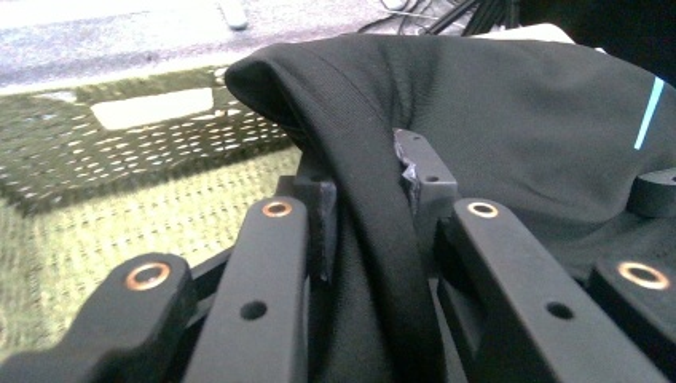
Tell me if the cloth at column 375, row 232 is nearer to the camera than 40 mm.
No
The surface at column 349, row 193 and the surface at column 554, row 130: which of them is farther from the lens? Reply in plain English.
The surface at column 554, row 130 sits farther back.
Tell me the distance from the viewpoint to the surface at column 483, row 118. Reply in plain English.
145 mm.
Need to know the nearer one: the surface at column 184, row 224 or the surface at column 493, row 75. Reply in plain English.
The surface at column 493, row 75, I think.
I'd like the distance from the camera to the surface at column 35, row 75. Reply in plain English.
Looks like 1089 mm.
